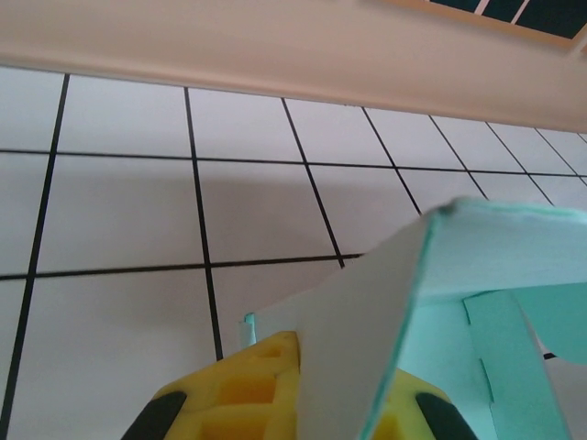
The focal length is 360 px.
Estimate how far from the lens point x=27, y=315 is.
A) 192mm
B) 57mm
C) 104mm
A)
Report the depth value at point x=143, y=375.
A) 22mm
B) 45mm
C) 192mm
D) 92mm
C)
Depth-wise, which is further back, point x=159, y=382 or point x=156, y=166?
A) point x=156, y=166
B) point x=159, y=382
A)
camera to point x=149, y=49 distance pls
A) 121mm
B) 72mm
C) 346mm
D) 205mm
C)
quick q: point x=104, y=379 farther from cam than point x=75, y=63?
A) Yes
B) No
B)
